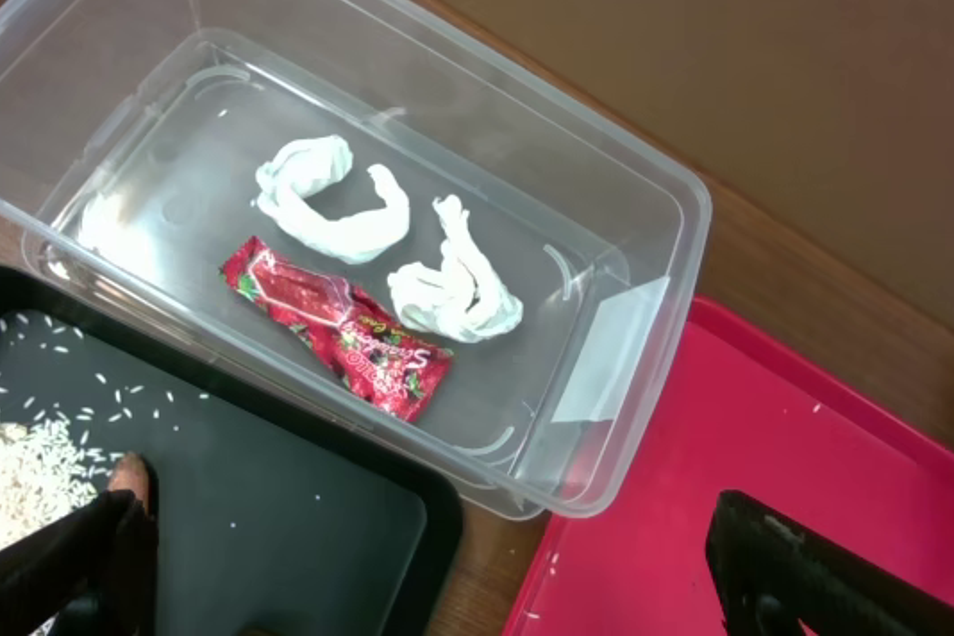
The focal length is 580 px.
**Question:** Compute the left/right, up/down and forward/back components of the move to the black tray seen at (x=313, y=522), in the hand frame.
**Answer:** 6.2 centimetres left, then 16.1 centimetres down, then 15.6 centimetres forward.

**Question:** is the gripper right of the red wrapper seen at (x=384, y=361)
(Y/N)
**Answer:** Y.

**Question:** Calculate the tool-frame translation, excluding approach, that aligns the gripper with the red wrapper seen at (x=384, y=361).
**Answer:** 2.5 centimetres left, then 9.2 centimetres down.

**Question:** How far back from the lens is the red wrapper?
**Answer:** Approximately 32.2 centimetres.

